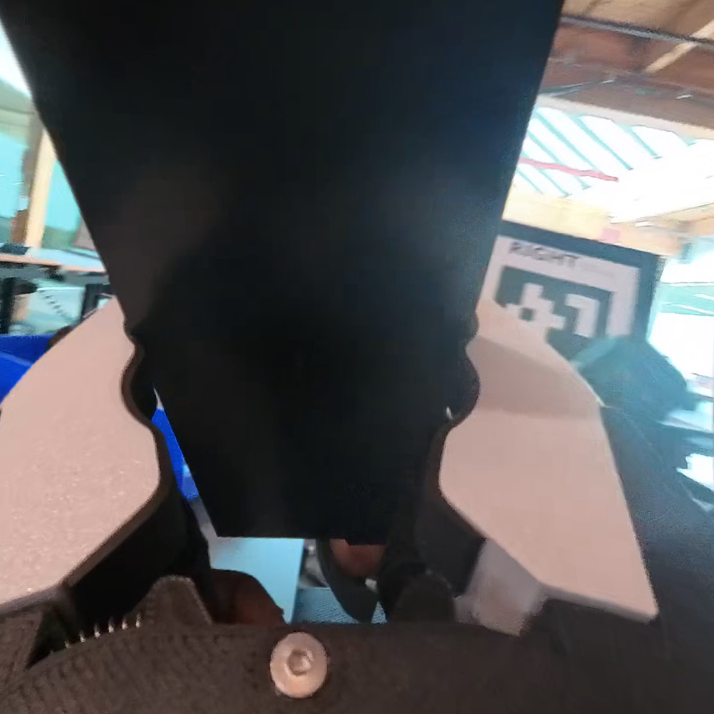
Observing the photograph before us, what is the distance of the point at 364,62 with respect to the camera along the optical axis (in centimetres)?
6.4

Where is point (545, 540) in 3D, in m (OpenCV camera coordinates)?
(0.024, 0.024, 0.070)

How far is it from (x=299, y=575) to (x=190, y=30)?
1.423 ft

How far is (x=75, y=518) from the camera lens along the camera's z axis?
0.215 feet

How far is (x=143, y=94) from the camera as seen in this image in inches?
2.56

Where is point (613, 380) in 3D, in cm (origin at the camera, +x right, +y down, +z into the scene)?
(11.9, 0.9, 24.6)

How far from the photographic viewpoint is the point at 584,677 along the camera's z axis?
54mm

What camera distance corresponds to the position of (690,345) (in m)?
4.719

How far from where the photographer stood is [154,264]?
0.086m

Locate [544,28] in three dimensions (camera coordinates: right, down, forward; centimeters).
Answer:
(2.4, -4.3, 6.4)

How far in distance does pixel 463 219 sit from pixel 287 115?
34mm

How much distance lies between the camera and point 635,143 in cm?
516.6

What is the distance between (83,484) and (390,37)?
77 mm

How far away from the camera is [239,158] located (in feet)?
0.238

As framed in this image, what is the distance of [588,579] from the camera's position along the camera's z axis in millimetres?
66
